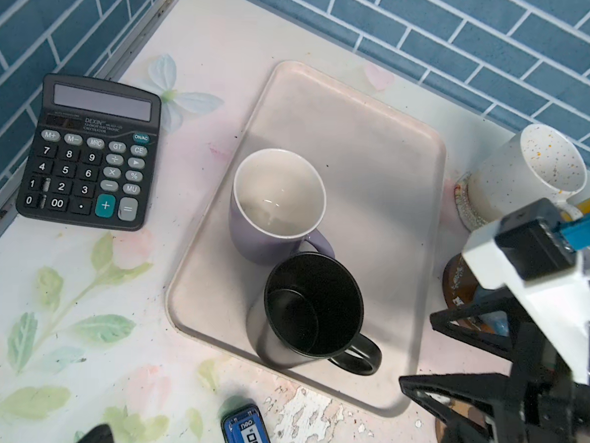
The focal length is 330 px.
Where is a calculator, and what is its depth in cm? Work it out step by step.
Position in the image: (92, 156)
Edges: (77, 224), (106, 80)
Apparent size = sqrt((106 - 77)^2 + (224 - 80)^2) = 147 px
Real size: about 14.8 cm
Distance from the camera = focal length * real size / apparent size = 330 * 14.8 / 147 = 33.2 cm
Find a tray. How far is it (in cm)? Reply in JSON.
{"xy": [376, 153], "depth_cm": 46.2}
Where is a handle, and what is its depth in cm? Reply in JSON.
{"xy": [359, 360], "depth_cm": 29.5}
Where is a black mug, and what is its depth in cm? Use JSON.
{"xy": [323, 312], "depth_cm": 33.5}
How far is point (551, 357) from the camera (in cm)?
19.4
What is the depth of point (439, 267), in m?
0.421
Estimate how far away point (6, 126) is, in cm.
35.8
